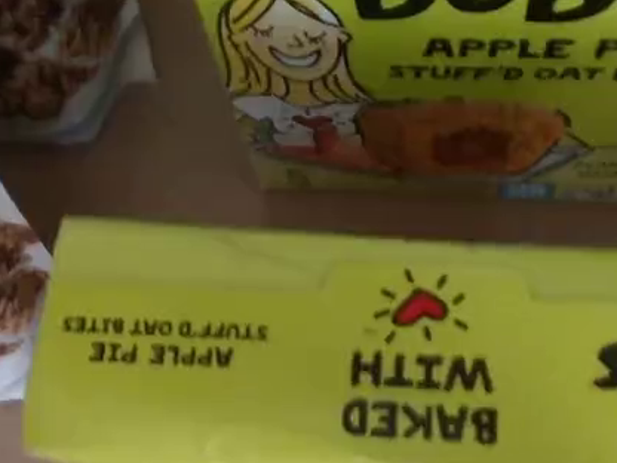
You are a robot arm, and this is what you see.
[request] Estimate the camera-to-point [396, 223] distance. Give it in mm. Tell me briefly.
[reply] The distance between the lens and point [396, 223] is 337 mm.
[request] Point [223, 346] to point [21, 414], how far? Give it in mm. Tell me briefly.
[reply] Straight-line distance, point [223, 346] to point [21, 414]: 185 mm.
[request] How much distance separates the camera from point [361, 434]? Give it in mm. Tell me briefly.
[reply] From the viewpoint of this photo, point [361, 434] is 165 mm away.
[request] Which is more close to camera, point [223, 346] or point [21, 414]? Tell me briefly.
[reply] Of point [223, 346] and point [21, 414], the lower depth value goes to point [223, 346].
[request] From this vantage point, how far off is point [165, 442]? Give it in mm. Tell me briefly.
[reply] Seen from the camera, point [165, 442] lies at a depth of 168 mm.
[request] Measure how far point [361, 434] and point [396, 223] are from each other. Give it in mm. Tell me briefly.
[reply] Point [396, 223] lies at a distance from point [361, 434] of about 179 mm.
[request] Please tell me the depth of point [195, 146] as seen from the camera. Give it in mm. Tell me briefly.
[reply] Along the camera's viewing axis, point [195, 146] is 357 mm out.
